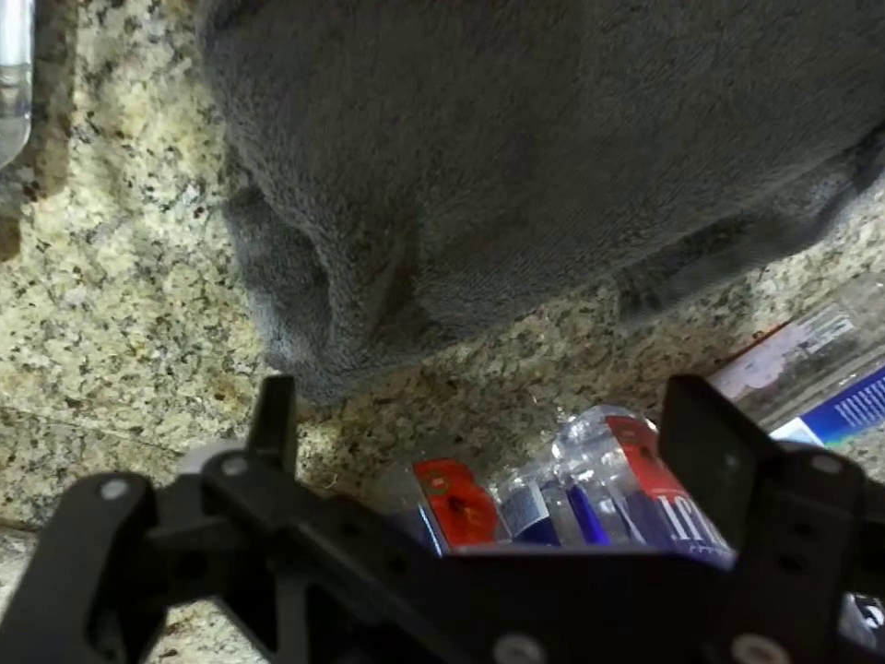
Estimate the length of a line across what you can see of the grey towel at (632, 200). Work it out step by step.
Physical span ≈ 26.1 cm
Opposite edges: (234, 200), (852, 200)
Span in pixels = 852 − 234 = 618 px
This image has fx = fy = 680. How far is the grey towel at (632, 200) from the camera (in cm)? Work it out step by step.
Depth = focal length × physical span / span in pixels = 680 × 26.1 / 618 = 28.7 cm
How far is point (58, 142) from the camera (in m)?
0.299
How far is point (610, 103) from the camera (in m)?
0.272
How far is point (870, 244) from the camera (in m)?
0.383
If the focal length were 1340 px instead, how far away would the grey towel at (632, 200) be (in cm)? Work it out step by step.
Depth = focal length × physical span / span in pixels = 1340 × 26.1 / 618 = 56.6 cm
